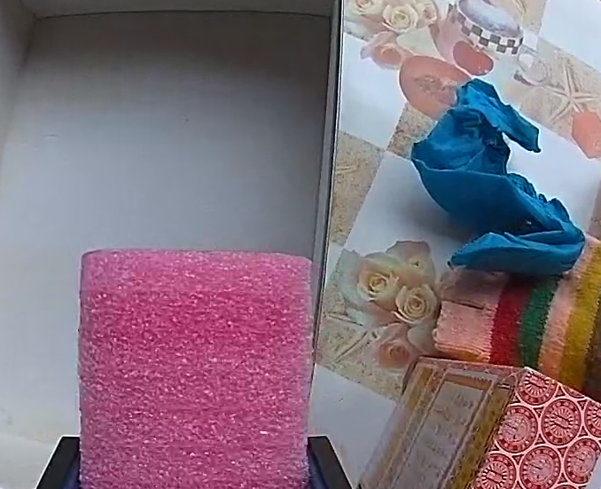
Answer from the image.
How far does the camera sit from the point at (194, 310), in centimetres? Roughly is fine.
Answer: The depth is 10 cm.
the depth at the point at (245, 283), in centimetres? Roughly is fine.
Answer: That's 10 cm.
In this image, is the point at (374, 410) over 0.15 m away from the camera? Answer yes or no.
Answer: Yes.
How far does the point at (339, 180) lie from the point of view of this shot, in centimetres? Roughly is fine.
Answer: Estimated at 31 cm.
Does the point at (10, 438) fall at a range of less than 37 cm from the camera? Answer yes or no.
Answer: Yes.
